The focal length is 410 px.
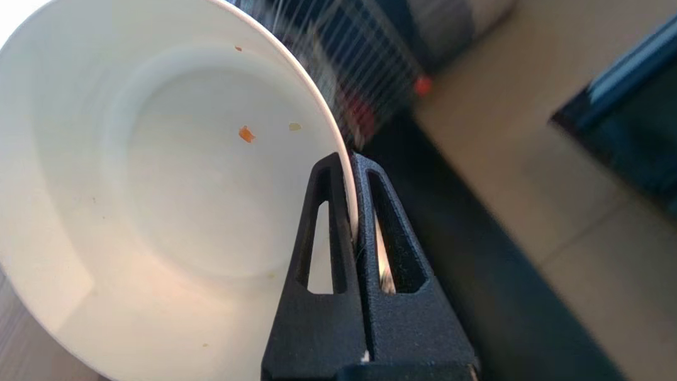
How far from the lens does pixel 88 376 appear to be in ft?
2.416

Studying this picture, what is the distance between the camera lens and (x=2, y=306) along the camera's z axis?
28.48 inches

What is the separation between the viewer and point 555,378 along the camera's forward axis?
66.7 centimetres

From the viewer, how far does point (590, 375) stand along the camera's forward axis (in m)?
0.640
